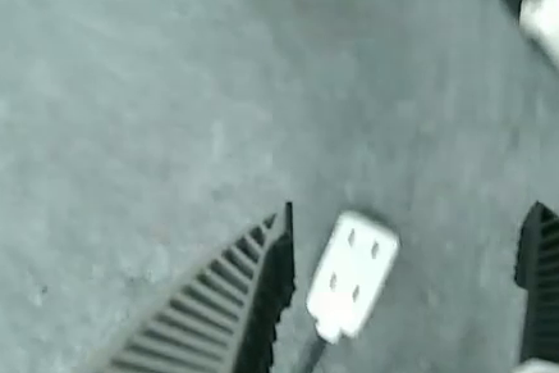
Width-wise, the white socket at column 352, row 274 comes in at 3 centimeters.
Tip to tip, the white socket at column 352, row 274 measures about 7 centimeters.
